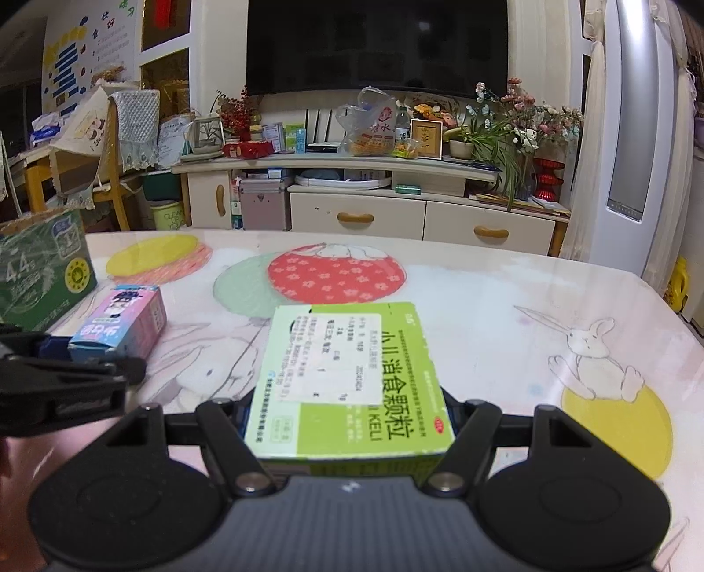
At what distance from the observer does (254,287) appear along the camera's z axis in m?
0.298

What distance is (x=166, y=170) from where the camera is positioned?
135.9cm

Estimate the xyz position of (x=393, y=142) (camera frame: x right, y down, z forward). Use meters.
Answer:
(0.165, -0.638, 1.140)

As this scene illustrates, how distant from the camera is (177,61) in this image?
121.0cm

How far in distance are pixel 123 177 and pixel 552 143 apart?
2065mm

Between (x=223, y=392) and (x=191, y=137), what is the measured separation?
1572mm

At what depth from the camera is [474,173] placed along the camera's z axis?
1.076 meters

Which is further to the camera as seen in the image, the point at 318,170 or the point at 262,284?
the point at 318,170

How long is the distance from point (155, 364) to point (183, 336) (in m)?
0.036

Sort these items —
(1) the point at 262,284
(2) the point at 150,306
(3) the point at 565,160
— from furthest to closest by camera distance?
(3) the point at 565,160 → (1) the point at 262,284 → (2) the point at 150,306

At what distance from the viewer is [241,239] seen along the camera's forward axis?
1.311ft

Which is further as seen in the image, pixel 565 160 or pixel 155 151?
pixel 155 151

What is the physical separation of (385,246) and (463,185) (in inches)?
37.18

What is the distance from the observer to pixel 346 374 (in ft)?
0.365

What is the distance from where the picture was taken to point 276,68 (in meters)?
1.170

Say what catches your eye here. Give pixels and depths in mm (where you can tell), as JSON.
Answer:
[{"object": "large green milk case", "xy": [44, 269]}, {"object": "rabbit-print table", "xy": [506, 299], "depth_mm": 280}, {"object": "green box", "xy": [348, 374], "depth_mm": 111}, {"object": "tabletop", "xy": [484, 308], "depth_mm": 268}]

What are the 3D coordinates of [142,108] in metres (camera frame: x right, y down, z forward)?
(-1.036, -0.995, 1.146)

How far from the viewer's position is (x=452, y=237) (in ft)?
3.924
